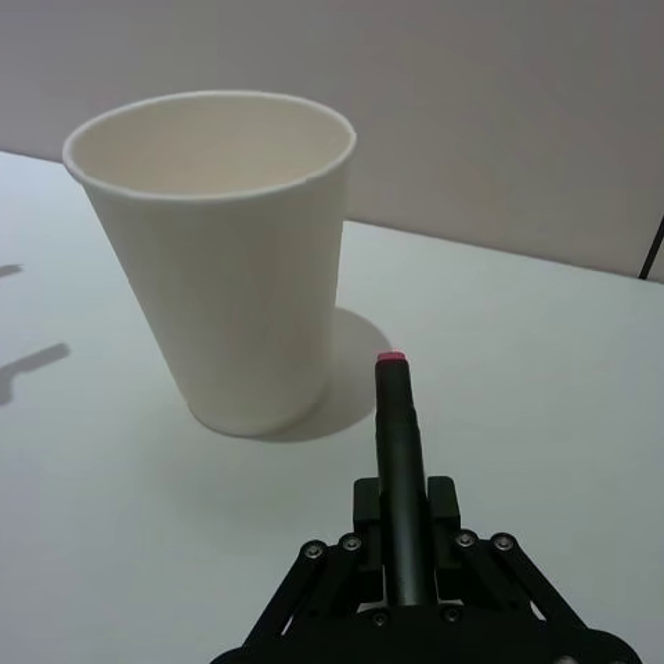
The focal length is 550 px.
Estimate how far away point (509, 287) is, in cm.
33.5
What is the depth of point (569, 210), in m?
0.330
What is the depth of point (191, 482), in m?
0.238
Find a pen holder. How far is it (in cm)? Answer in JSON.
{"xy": [222, 277], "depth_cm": 17.8}
